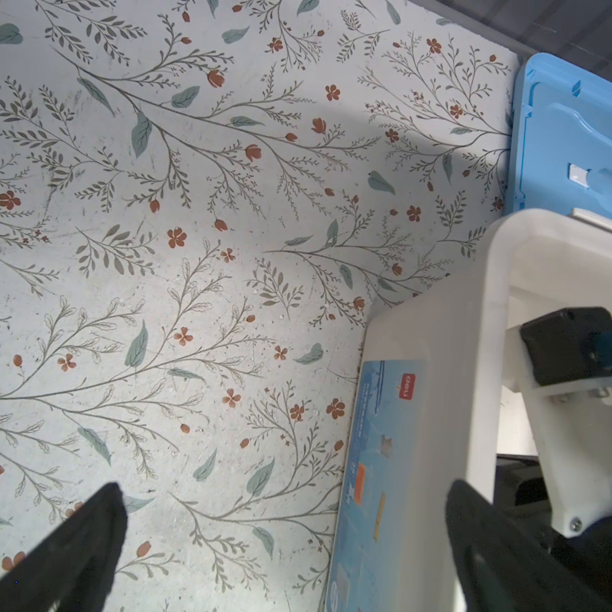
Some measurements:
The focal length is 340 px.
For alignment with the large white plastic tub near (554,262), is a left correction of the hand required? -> No
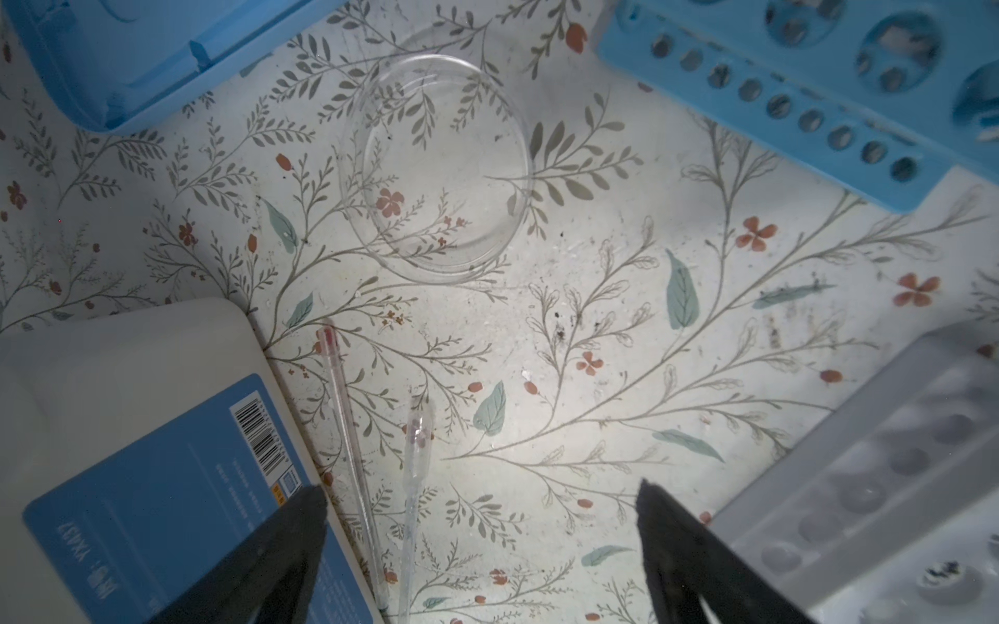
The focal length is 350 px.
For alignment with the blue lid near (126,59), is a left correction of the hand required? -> Yes
